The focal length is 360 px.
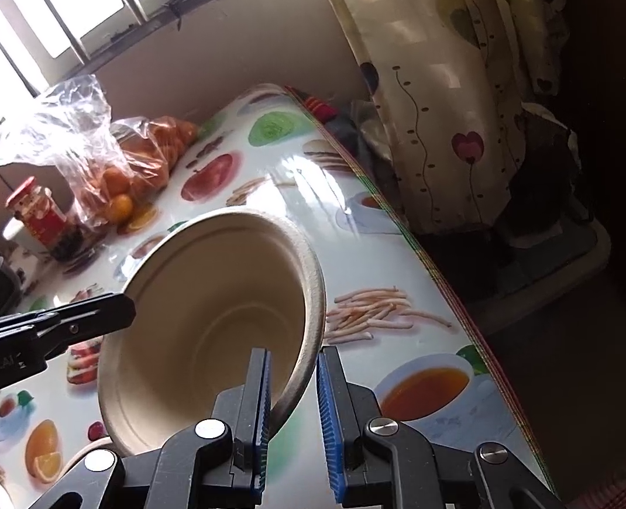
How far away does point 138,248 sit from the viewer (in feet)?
1.313

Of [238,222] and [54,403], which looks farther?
[54,403]

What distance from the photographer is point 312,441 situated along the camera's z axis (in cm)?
18.5

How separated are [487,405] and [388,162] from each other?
44.9cm

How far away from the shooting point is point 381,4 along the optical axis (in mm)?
341

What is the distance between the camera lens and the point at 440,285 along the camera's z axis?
0.230 m

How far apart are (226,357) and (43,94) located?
0.543 m

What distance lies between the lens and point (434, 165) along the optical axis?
0.437 meters

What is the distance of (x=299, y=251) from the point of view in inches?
5.95

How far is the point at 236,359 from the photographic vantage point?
186 mm

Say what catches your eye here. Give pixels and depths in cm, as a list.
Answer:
- bowl [211,323]: 20.1 cm

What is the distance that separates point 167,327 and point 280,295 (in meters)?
0.068

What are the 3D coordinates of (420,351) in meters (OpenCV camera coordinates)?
(0.062, 0.055, 0.195)

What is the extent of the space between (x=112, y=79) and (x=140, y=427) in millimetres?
652

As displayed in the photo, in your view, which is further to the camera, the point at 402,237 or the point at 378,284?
the point at 402,237

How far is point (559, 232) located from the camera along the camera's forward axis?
0.552 metres

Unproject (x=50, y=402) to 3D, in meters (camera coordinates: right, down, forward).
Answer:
(-0.273, 0.155, 0.280)

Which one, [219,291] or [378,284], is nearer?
[219,291]
